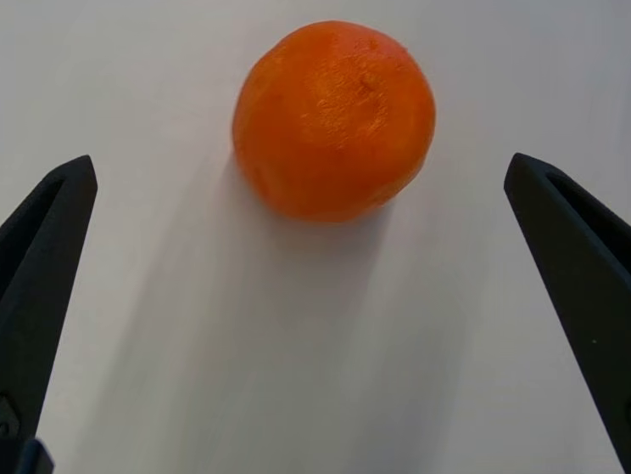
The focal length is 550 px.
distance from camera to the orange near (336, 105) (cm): 17.9
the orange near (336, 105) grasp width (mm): 74
